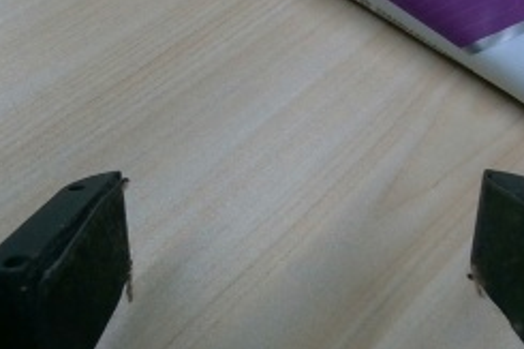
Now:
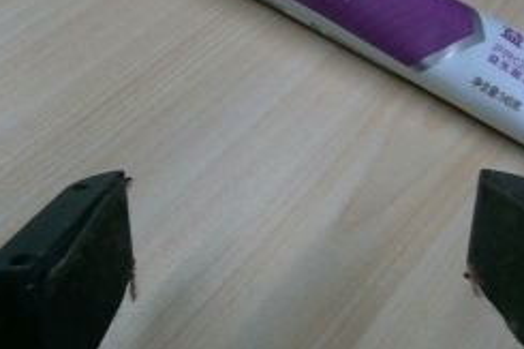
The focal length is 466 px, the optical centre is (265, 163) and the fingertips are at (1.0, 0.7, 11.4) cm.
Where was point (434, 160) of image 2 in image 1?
[481, 145]
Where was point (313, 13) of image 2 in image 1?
out of view
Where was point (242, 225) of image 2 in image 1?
[278, 201]
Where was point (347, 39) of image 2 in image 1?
[397, 17]
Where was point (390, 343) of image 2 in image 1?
[427, 328]
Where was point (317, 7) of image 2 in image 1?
out of view
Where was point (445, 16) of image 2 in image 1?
out of view
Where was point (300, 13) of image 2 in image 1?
out of view
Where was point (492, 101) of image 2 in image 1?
out of view
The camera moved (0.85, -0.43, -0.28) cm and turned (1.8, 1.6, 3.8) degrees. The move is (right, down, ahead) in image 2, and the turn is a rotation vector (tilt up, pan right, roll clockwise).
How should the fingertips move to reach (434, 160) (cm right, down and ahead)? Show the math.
Match in image 1: (481, 145)
Lens distortion: small
Corrected for the turn = (481, 145) rotated by (-1.8, -1.6, -3.8) degrees = (464, 146)
Disparity in x = 464 - 434 = 30 px
Pixels from centre = 464 - 265 = 199 px
Depth = (focal length × move right - pixels from centre × move ahead) / disparity = (466 × 0.85 - 199 × (-0.28)) / 30 = (396.1 - (-55.72)) / 30 = 451.82 / 30 = 15.1 cm
Right of the camera = (x - centre x) × depth / focal length = (434 - 265) × 15.1 / 466 = 5.5 cm
Down from the camera = (y - centre y) × depth / focal length = (160 - 163) × 15.1 / 466 = -0.1 cm
From the fingertips = (right, down, depth) - fingertips = (5.5, -0.1, 15.1) - (1.0, 0.7, 11.4) = (4.5, -0.8, 3.7) cm
Between the fingers? no
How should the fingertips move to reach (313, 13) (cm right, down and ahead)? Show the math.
Match in image 1: out of view, so can't triangulate
Depth ≈ 16.5 cm
Right of the camera = (x - centre x) × depth / focal length = (313 - 265) × 16.5 / 466 = 1.7 cm
Down from the camera = (y - centre y) × depth / focal length = (13 - 163) × 16.5 / 466 = -5.3 cm
From the fingertips = (right, down, depth) - fingertips = (1.7, -5.3, 16.5) - (1.0, 0.7, 11.4) = (0.7, -6.0, 5.1) cm
Between the fingers? no
